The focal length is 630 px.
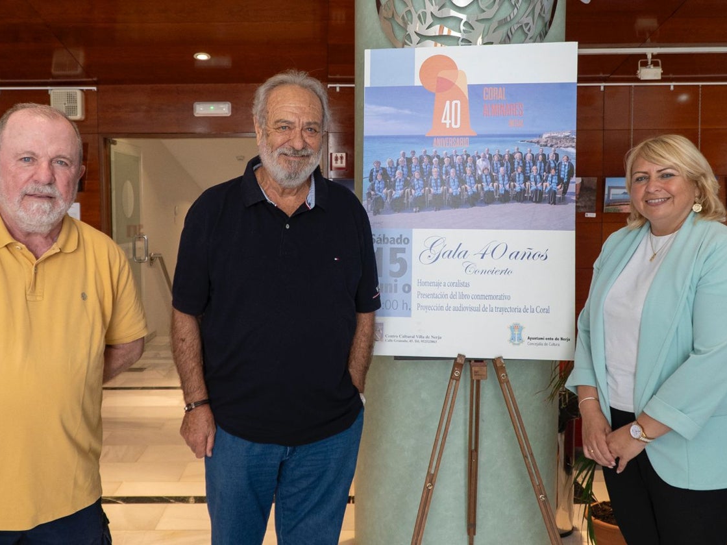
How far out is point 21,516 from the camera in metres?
1.44

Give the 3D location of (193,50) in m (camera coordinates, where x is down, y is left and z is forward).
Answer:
(-1.87, 1.43, 5.30)

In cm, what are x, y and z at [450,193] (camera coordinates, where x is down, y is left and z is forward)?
(-27, -29, 213)

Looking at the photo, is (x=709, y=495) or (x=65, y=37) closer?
(x=709, y=495)

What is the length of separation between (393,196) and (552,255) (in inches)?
22.5

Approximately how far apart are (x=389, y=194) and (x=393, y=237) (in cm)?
15

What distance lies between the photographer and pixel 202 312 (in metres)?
1.84

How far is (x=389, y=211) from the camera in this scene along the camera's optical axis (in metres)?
2.16

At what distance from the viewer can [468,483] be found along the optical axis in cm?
231

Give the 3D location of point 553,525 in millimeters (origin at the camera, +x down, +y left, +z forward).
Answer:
(812, -608, 2013)

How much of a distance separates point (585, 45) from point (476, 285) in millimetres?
3683

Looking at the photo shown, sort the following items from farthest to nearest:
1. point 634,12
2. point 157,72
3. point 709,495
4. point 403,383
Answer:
1. point 157,72
2. point 634,12
3. point 403,383
4. point 709,495

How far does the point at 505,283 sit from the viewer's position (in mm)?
2114

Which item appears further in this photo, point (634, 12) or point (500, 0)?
point (634, 12)

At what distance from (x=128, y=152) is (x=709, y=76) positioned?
6.17 metres

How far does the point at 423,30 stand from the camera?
7.35 ft

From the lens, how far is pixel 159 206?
28.2 feet

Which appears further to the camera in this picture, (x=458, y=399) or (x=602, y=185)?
(x=602, y=185)

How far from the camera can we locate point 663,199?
1762mm

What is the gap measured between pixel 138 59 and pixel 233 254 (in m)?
4.48

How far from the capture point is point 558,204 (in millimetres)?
2081

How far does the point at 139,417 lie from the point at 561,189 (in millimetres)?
3989

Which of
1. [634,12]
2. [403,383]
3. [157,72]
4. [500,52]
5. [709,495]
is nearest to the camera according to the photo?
[709,495]
